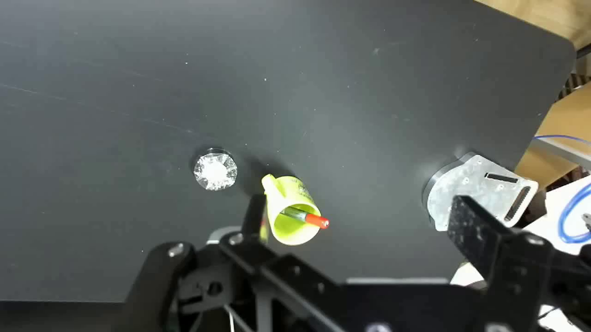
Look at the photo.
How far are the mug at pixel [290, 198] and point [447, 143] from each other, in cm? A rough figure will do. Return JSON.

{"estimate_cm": 36}

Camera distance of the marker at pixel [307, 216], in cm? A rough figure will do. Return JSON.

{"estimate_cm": 57}

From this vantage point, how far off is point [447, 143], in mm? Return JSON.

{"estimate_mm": 696}

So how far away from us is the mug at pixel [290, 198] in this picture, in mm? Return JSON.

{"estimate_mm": 565}

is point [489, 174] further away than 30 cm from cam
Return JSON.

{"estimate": true}

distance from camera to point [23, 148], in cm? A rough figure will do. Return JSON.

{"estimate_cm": 51}

